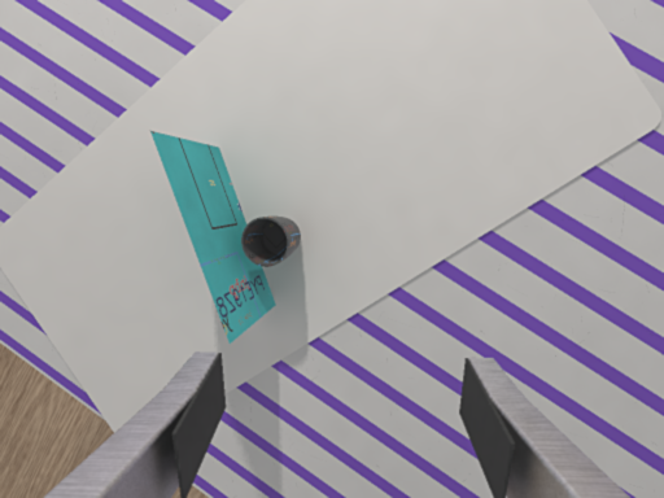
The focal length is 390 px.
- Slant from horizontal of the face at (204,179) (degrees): 90
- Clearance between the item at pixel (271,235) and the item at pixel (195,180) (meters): 0.008
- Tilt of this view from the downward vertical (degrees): 14
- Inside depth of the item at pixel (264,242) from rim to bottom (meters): 0.038
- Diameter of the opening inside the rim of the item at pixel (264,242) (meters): 0.037
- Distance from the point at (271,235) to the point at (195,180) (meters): 0.083
